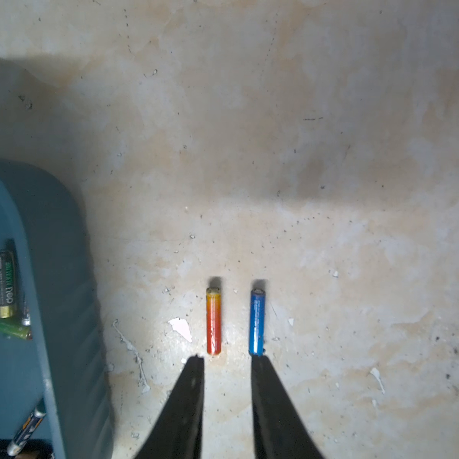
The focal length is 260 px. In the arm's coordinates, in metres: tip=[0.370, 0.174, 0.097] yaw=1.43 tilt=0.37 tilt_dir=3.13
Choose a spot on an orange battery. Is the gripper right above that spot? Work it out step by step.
Orange battery: at (212, 292)
Going straight down, the gripper lands at: (222, 294)
Gap right in the picture ≈ -0.006 m
Gap up in the picture ≈ 0.002 m
Picture right, in the arm's axes = (cos(yaw), sin(yaw)) = (cos(1.43), sin(1.43)) = (0.140, 0.990)
Picture up, in the arm's axes = (-sin(yaw), cos(yaw)) = (-0.990, 0.140)
Move = gap right × picture right + gap up × picture up = -0.006 × (0.140, 0.990) + 0.002 × (-0.990, 0.140) = (-0.003, -0.006) m
New position = tip + move = (0.370, 0.174) + (-0.003, -0.006) = (0.367, 0.168) m
Length of the move = √((-0.003)² + (-0.006)²) = 0.007 m
Lined up (within 0.02 m)? 0.007 < 0.02, so yes
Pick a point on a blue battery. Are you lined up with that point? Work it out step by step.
Blue battery: at (258, 293)
Going straight down, the gripper lands at: (222, 294)
Gap right in the picture ≈ 0.024 m
Gap up in the picture ≈ 0.001 m
Picture right, in the arm's axes = (cos(yaw), sin(yaw)) = (cos(1.43), sin(1.43)) = (0.140, 0.990)
Picture up, in the arm's axes = (-sin(yaw), cos(yaw)) = (-0.990, 0.140)
Move = gap right × picture right + gap up × picture up = 0.024 × (0.140, 0.990) + 0.001 × (-0.990, 0.140) = (0.002, 0.024) m
New position = tip + move = (0.370, 0.174) + (0.002, 0.024) = (0.372, 0.198) m
Length of the move = √(0.002² + 0.024²) = 0.024 m
Lined up (within 0.02 m)? 0.024 ≥ 0.02, so no
